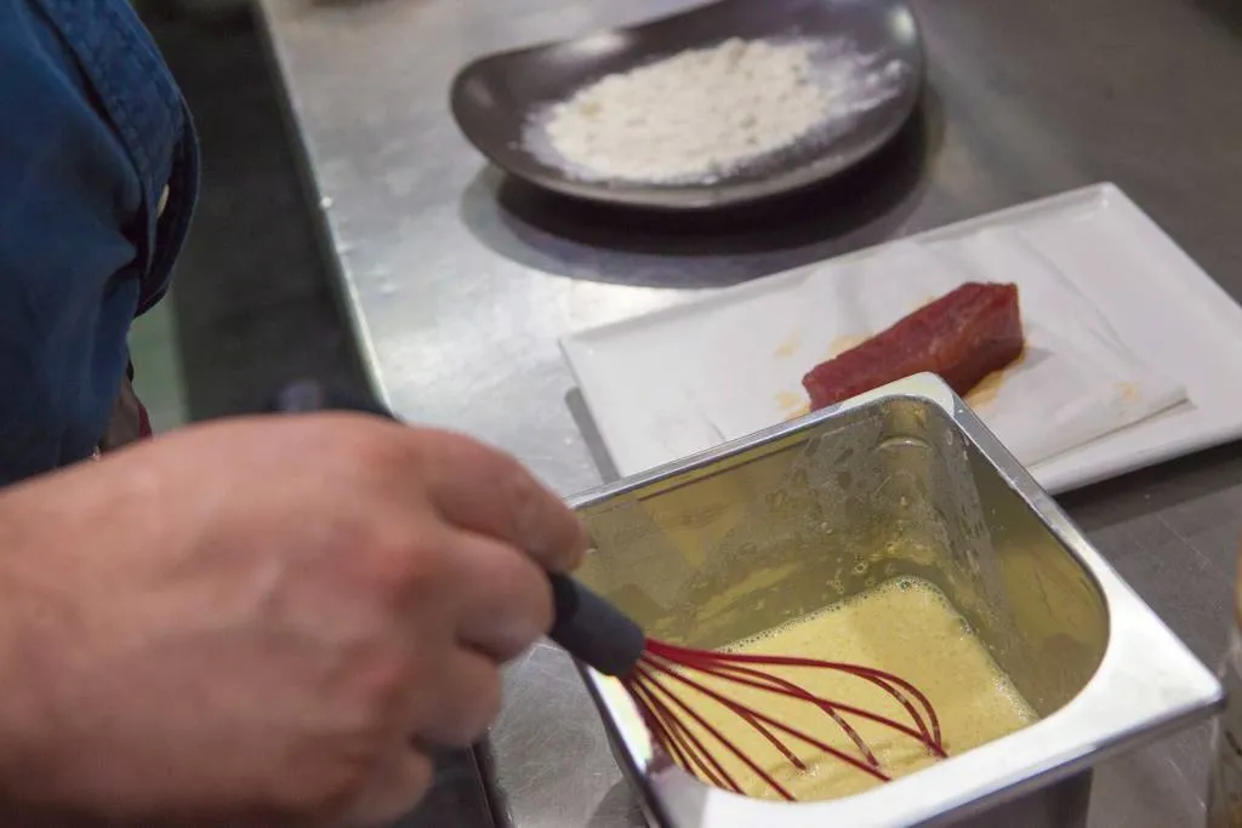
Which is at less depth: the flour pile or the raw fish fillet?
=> raw fish fillet
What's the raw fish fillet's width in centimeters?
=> 3.5
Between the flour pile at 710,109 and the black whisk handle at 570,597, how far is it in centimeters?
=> 45.6
